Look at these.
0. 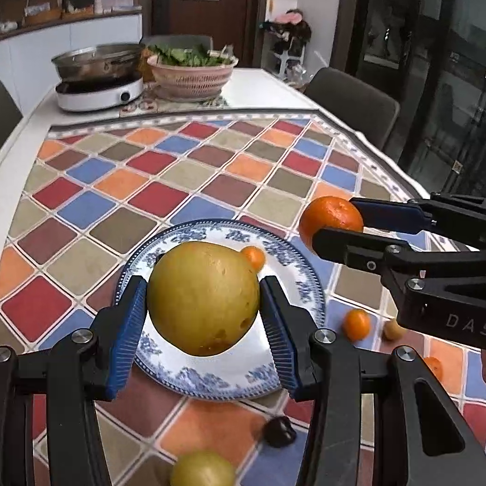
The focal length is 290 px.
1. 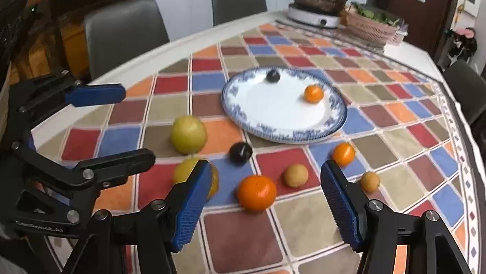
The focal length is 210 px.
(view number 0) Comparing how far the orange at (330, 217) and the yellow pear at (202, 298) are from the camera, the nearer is the yellow pear.
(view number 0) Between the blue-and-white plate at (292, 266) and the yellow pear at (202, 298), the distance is 239 mm.
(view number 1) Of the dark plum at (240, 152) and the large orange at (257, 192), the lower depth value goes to the large orange.
